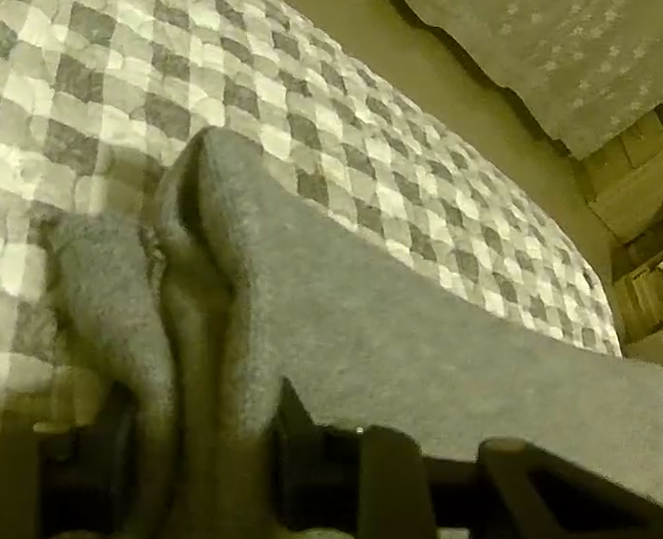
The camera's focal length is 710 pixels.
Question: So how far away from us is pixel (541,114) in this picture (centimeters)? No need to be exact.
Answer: 222 centimeters

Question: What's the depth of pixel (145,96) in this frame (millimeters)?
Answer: 241 millimeters

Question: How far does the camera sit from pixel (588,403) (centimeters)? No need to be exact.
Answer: 27 centimeters

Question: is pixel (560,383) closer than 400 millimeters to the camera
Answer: Yes

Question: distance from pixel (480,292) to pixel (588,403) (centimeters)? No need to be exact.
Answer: 10 centimeters

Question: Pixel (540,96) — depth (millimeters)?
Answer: 2175 millimeters

